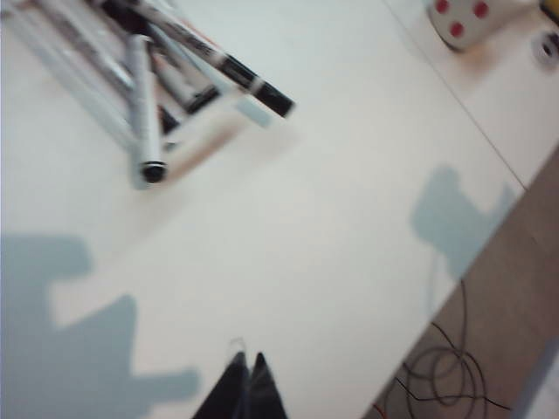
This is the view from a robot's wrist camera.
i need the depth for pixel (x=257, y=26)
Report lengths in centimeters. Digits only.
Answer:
36.8
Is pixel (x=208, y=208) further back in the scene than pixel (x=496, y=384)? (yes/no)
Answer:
no
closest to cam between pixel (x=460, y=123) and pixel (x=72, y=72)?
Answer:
pixel (x=72, y=72)
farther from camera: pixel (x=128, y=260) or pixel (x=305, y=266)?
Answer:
pixel (x=305, y=266)
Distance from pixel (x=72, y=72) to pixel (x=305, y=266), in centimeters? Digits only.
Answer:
23.1
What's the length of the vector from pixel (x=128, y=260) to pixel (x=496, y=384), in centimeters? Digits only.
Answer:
149.6
